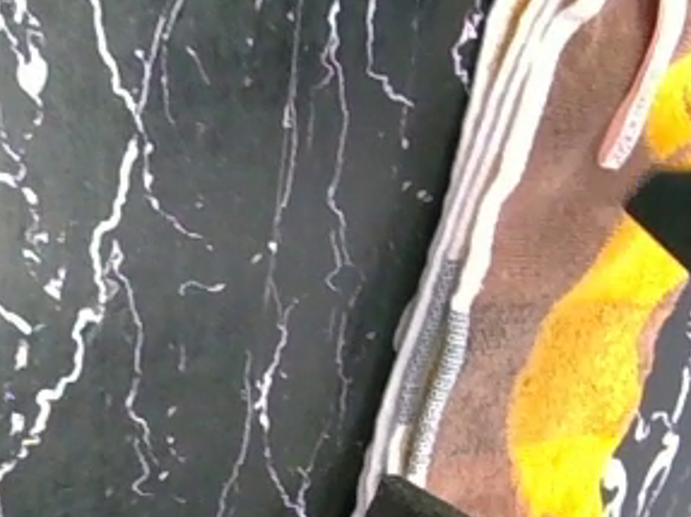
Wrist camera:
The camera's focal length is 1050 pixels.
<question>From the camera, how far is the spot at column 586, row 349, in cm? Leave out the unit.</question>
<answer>34.9</answer>
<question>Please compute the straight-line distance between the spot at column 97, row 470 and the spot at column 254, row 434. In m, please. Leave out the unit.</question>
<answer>0.050</answer>
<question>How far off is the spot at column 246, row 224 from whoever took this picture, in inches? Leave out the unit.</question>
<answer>9.3</answer>
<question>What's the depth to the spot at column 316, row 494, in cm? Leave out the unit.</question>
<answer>29.0</answer>
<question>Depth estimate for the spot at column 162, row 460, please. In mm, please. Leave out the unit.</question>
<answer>238</answer>
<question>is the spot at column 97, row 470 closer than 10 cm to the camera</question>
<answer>no</answer>
